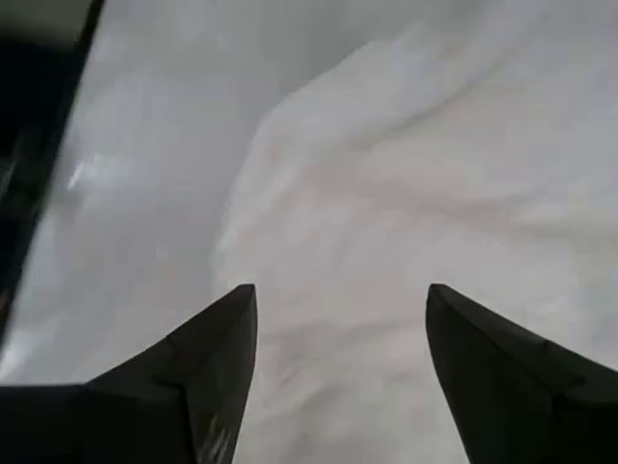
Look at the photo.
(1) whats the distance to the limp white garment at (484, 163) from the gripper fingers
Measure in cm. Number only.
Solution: 30.0
